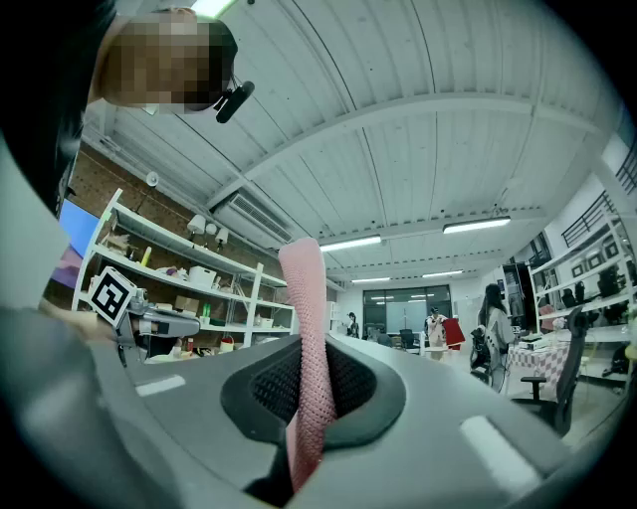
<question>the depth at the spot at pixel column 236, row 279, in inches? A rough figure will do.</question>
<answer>About 97 inches.</answer>
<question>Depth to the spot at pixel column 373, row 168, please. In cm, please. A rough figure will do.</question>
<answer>About 155 centimetres.</answer>
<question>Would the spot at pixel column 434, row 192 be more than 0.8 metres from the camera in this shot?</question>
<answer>Yep.</answer>
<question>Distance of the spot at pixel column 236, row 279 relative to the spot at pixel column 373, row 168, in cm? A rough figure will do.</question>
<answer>About 269 centimetres.</answer>
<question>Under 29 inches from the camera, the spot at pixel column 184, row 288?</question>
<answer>Nope.</answer>
